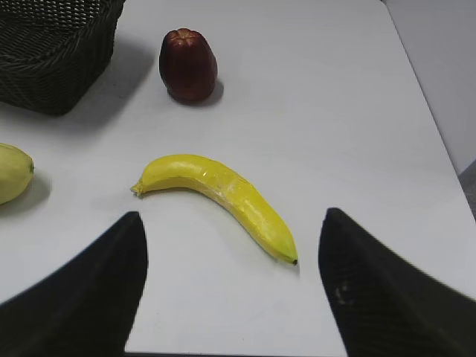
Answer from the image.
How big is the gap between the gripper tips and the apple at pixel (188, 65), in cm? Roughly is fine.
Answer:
33 centimeters.
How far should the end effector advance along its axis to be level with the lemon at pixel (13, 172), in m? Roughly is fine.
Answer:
0.21 meters.
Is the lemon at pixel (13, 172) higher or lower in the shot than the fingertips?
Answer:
In the shot, the lemon at pixel (13, 172) appears higher than the fingertips.
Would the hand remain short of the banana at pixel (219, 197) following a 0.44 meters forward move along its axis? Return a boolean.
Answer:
False
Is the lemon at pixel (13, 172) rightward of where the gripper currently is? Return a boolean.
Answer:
False
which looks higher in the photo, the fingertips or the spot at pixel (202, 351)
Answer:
In the photo, the fingertips appear higher than the spot at pixel (202, 351).
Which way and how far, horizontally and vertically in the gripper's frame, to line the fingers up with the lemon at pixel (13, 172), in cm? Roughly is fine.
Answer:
It's 20 centimeters left and 7 centimeters down.
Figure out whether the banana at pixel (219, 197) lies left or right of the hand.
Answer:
Left.
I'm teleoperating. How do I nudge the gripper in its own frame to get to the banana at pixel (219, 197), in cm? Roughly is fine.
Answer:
1 centimeter left; 10 centimeters down; 21 centimeters forward.
